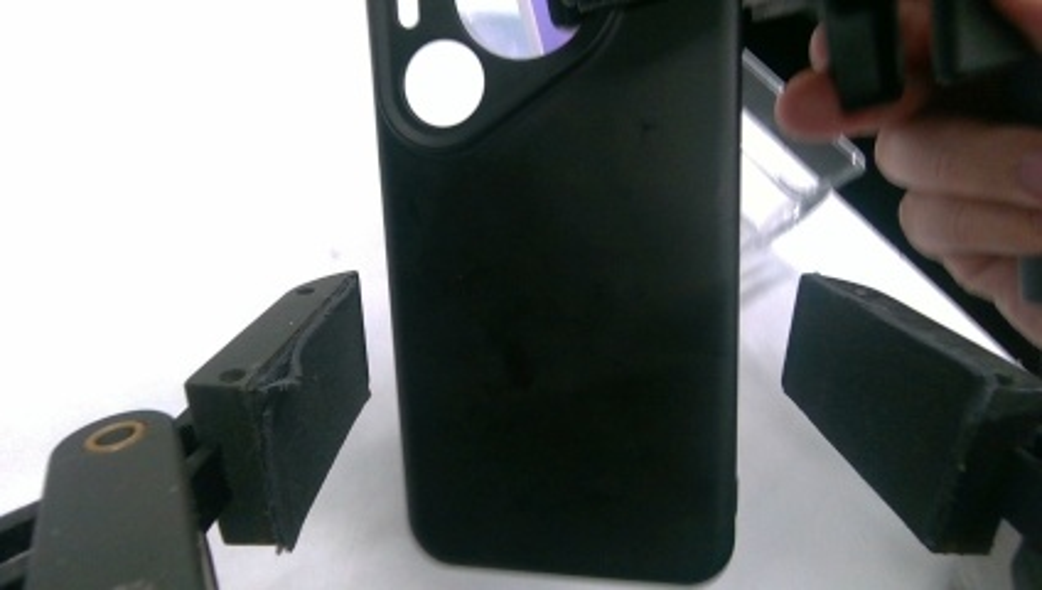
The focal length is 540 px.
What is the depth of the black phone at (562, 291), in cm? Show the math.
Real size ≈ 7.3 cm
Opposite edges: (391, 291), (736, 291)
Apparent size = 736 − 391 = 345 px
Depth = focal length × real size / apparent size = 540 × 7.3 / 345 = 11.4 cm
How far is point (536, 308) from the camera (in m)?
0.11
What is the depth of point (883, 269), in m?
0.39
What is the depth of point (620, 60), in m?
0.10
